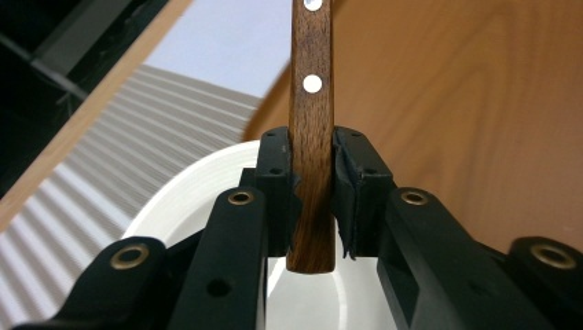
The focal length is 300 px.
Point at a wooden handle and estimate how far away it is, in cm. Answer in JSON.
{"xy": [310, 257], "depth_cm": 10.0}
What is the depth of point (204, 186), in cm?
21.1
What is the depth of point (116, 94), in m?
0.374
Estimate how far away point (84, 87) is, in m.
1.489
